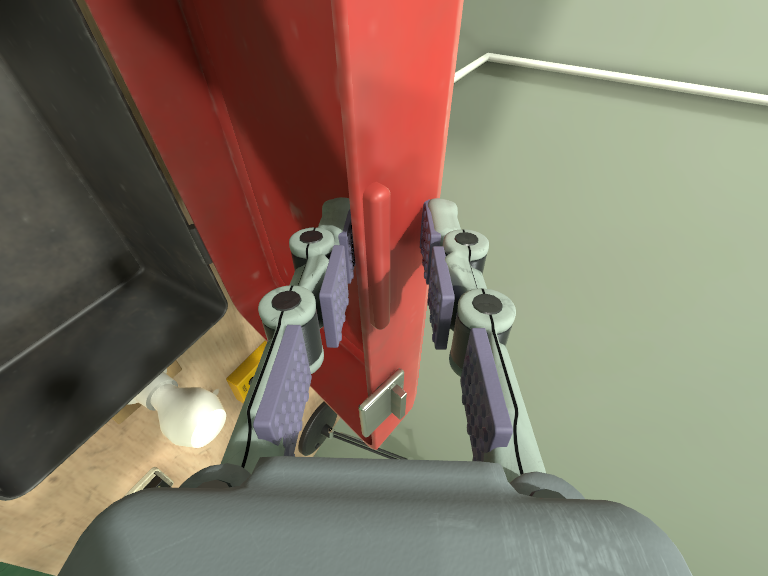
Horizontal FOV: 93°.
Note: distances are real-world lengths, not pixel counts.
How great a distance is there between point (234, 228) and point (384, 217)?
0.25 metres

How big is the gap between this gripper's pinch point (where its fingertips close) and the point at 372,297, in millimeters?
21

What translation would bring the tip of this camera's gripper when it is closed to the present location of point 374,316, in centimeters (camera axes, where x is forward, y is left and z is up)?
(1.5, 0.6, -2.7)

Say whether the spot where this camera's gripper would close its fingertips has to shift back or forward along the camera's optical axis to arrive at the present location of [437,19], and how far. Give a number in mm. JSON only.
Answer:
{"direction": "back", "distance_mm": 39}

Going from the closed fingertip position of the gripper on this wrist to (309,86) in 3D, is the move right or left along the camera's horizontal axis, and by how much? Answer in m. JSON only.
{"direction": "left", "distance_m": 0.038}

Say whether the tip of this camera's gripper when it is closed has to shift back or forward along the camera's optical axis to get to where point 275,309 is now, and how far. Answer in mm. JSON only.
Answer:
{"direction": "back", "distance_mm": 44}

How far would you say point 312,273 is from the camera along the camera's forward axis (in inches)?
4.30

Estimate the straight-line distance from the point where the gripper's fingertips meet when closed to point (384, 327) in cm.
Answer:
3.8

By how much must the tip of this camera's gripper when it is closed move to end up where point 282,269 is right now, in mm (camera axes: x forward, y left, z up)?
(226, 103, 3)

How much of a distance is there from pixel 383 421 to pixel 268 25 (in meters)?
0.24

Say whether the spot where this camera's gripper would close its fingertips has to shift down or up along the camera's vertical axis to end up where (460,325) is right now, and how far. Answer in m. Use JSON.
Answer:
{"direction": "down", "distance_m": 0.025}

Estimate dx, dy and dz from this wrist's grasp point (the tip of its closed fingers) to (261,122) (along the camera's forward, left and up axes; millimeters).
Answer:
(95, 80, 90)

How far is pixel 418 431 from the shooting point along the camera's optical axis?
3.660 feet

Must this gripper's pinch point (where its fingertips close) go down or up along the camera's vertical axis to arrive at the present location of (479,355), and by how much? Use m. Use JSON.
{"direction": "down", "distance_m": 0.031}

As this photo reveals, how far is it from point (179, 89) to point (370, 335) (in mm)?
211

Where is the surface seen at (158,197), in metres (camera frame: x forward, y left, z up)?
(0.287, 0.176, 0.071)

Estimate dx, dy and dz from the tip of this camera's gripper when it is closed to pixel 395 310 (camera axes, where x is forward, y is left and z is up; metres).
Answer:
(0.035, -0.004, -0.026)

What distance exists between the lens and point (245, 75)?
0.22 m

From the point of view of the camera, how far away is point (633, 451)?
2.276 feet

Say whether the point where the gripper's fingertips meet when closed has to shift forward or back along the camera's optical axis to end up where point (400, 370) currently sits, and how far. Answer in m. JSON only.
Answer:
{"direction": "forward", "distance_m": 0.073}
